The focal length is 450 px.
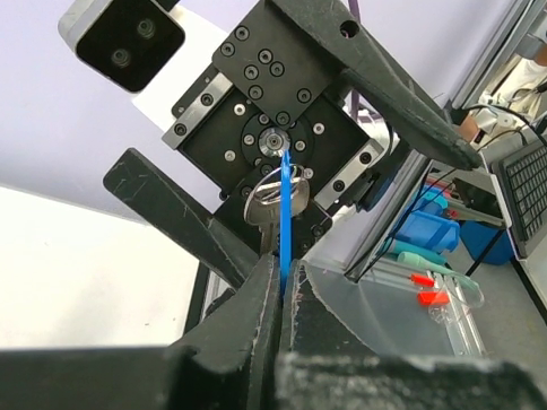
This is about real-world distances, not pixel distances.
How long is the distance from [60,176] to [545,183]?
855mm

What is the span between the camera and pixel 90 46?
202 mm

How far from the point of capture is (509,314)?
2.310m

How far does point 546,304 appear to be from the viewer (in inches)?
95.25

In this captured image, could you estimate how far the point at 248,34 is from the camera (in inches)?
8.26

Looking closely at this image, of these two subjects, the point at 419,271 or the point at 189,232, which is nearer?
the point at 189,232

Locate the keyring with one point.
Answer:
(284, 244)

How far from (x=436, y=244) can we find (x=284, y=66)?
101.2cm

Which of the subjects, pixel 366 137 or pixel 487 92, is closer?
pixel 366 137

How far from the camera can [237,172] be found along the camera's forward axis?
0.771ft

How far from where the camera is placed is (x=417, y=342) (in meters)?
0.846

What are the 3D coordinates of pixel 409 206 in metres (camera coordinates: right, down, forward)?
(0.260, 0.002, 0.833)

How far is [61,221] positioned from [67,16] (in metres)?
0.652

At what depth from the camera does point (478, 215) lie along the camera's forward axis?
1379 mm

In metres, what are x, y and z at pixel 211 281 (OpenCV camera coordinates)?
(-0.108, 0.137, 0.795)

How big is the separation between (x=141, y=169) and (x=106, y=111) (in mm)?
616

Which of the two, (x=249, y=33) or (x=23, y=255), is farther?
(x=23, y=255)

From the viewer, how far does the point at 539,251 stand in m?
2.561
